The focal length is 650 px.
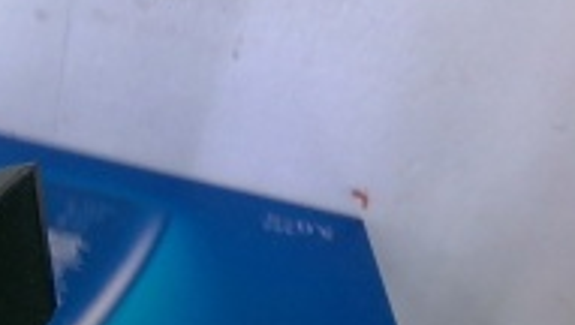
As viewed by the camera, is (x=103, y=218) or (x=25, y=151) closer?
(x=103, y=218)

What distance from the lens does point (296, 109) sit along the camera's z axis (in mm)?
308

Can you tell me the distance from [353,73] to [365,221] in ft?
0.245

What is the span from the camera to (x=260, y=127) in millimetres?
310

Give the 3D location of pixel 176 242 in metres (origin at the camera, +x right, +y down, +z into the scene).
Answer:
(-0.043, 0.031, 0.249)

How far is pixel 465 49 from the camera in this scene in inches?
11.89

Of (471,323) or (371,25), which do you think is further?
(471,323)

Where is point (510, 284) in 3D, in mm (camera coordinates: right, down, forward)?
(117, 64, 341)

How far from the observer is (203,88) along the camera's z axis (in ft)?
0.993

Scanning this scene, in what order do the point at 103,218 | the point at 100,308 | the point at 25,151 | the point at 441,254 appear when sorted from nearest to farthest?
1. the point at 100,308
2. the point at 103,218
3. the point at 25,151
4. the point at 441,254

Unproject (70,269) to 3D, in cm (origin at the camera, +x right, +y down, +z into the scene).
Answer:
(-7.0, 3.5, 20.9)

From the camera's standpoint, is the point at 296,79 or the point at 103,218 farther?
the point at 296,79

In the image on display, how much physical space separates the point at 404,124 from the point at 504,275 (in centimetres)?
9.9

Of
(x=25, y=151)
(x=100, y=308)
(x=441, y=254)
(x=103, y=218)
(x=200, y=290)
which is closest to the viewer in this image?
(x=100, y=308)

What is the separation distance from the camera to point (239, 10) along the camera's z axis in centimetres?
29.2

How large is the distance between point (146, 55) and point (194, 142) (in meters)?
0.046

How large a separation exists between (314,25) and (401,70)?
0.150 feet

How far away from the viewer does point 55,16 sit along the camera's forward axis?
0.290 metres

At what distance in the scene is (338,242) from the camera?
11.44 inches

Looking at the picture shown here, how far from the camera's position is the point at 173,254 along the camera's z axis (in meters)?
0.239

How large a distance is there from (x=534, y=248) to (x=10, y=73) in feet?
0.886

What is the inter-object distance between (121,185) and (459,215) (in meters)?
0.165

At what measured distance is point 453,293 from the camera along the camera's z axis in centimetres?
34.1
